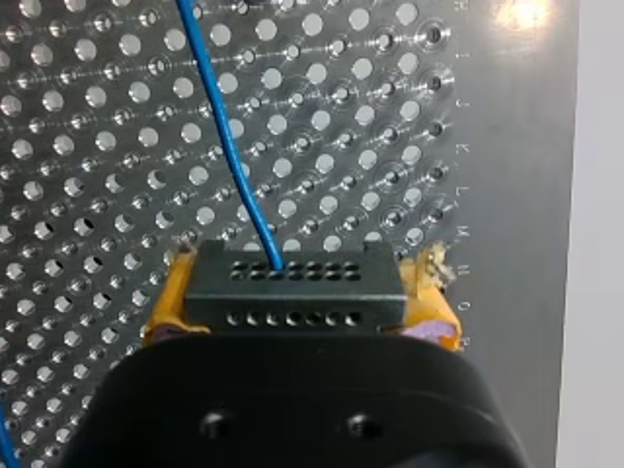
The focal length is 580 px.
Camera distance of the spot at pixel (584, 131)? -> 27.8 cm.
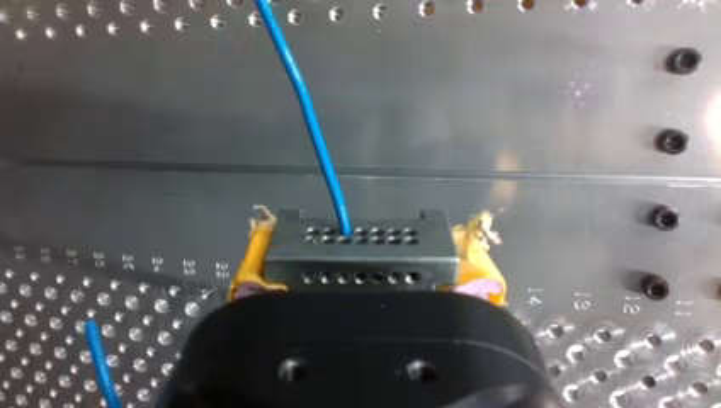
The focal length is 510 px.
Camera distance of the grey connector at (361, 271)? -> 11.5 cm.
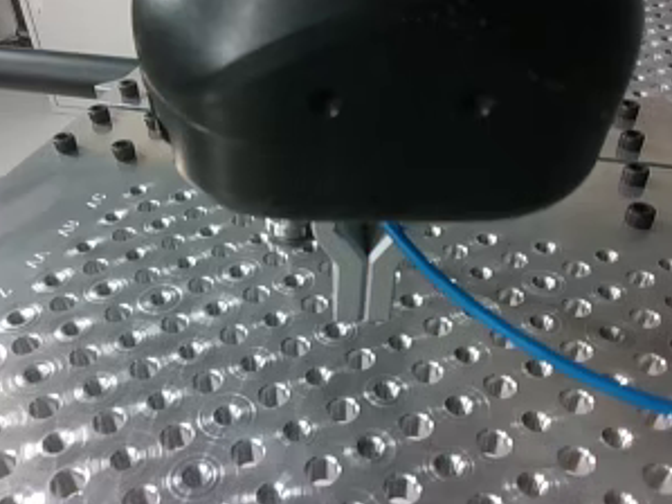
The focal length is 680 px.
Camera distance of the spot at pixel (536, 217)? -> 25.9 cm.
